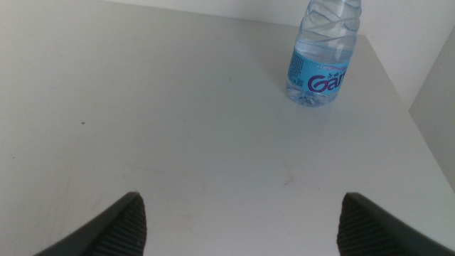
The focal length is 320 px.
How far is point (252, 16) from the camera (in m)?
0.596
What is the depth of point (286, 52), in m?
0.513
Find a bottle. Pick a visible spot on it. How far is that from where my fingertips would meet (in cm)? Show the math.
Where the fingertips would meet: at (245, 213), depth ~ 11.9 cm
Bottle: at (325, 40), depth ~ 34.8 cm
Ahead = object depth - fingertip depth = 34.8 - 11.9 = 22.9 cm
Right of the fingertips ~ 10.0 cm
Down from the fingertips ~ -12.6 cm
Distance = sqrt(ahead**2 + right**2 + down**2) = sqrt(22.9**2 + 10.0**2 + (-12.6)**2) = 28.0 cm
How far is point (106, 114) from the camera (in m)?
0.349
